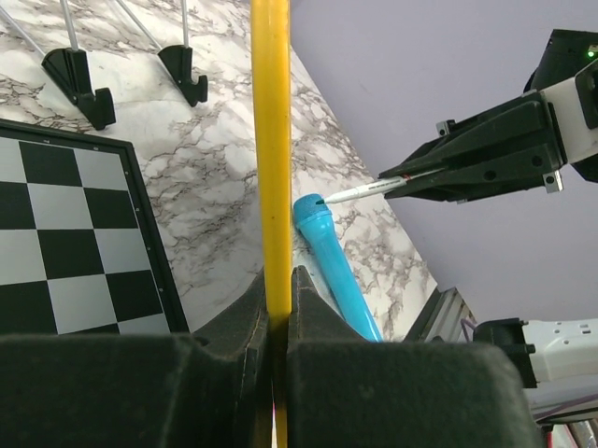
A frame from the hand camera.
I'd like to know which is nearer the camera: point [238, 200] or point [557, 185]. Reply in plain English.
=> Point [557, 185] is closer to the camera.
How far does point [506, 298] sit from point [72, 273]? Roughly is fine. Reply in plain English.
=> Best guess: 79 cm.
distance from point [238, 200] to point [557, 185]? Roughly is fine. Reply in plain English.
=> Approximately 31 cm.
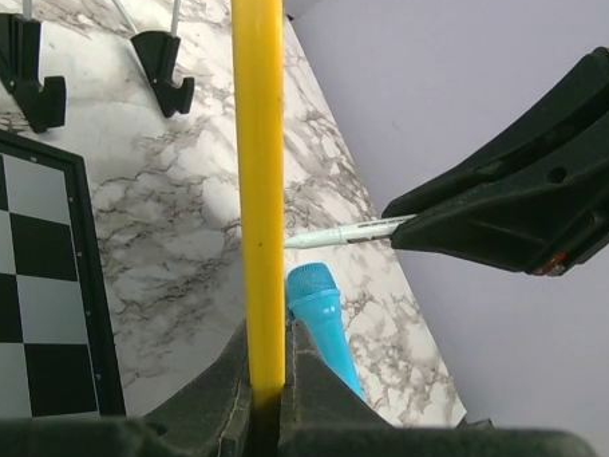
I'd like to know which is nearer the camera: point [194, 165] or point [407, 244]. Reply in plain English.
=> Point [407, 244] is closer to the camera.
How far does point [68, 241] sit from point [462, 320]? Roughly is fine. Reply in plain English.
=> Best guess: 65 cm.
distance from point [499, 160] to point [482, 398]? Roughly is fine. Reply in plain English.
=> Approximately 63 cm.
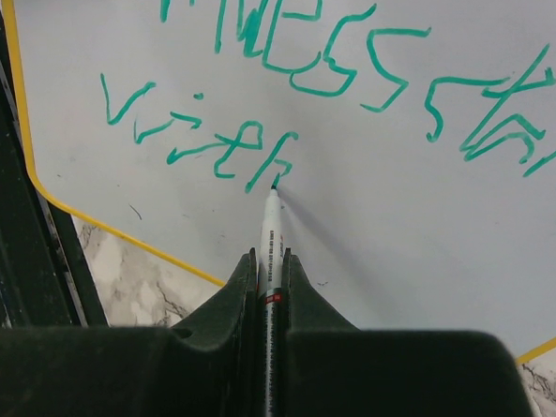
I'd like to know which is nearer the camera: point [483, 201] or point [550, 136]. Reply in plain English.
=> Point [550, 136] is closer to the camera.
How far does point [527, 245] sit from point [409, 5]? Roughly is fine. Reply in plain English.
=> Best guess: 13 cm.
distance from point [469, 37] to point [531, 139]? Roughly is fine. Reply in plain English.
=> Approximately 5 cm.
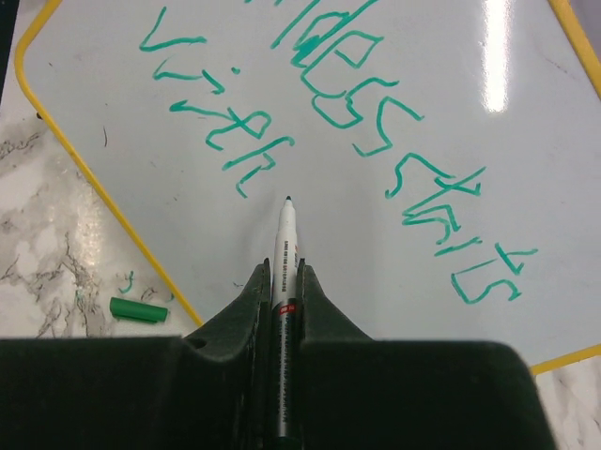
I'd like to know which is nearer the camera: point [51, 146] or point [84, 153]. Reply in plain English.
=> Point [84, 153] is closer to the camera.
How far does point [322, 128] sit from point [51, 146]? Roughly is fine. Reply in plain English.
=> Best guess: 25 cm.
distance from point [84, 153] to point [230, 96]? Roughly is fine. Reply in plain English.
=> Approximately 13 cm.
